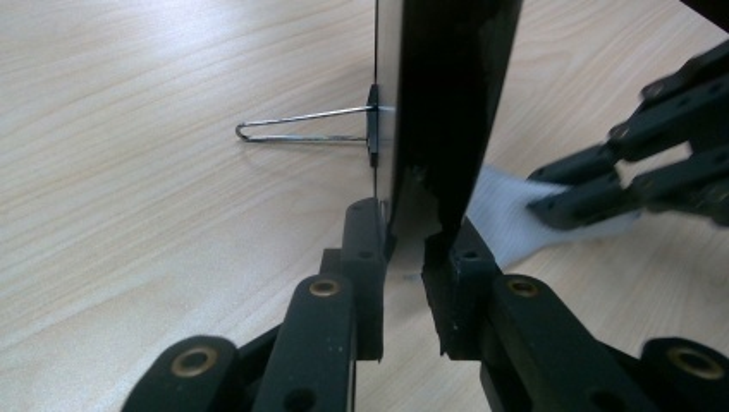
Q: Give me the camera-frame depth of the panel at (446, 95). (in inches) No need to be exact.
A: 2
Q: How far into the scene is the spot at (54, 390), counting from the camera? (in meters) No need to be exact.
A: 0.14
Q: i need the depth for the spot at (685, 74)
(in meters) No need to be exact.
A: 0.16
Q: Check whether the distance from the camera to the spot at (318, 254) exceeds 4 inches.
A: yes
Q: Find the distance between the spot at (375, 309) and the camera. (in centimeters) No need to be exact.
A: 8
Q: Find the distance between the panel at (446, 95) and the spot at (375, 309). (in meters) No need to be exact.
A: 0.05
